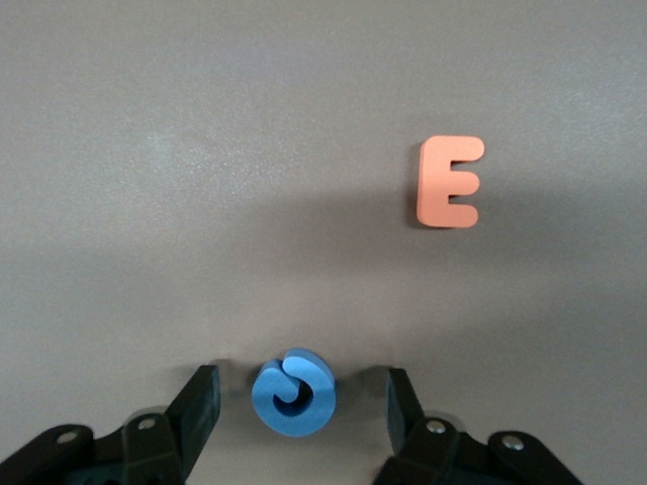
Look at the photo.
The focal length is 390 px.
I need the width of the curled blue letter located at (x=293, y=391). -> 0.033m
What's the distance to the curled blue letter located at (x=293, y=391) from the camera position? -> 0.150m
